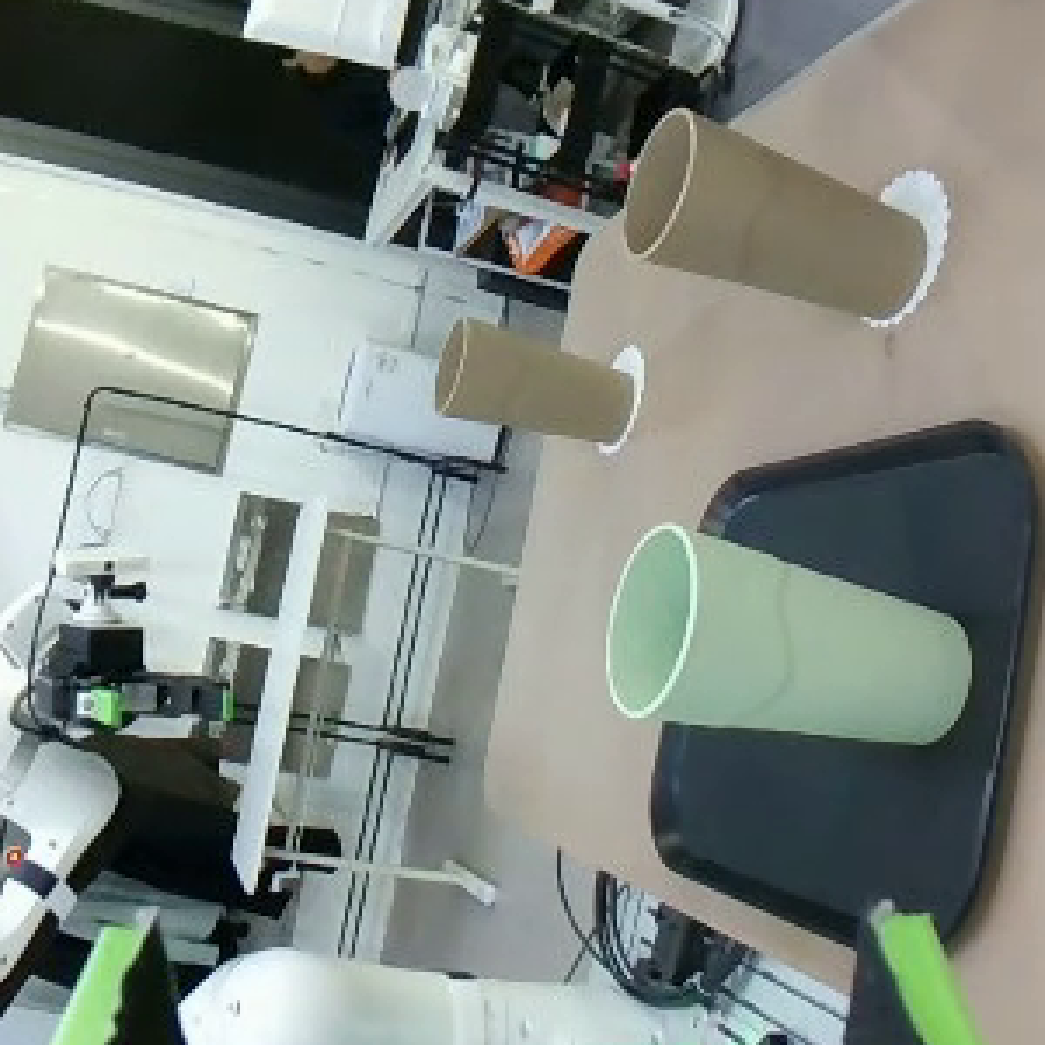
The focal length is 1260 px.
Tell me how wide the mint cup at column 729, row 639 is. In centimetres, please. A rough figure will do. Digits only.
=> 7
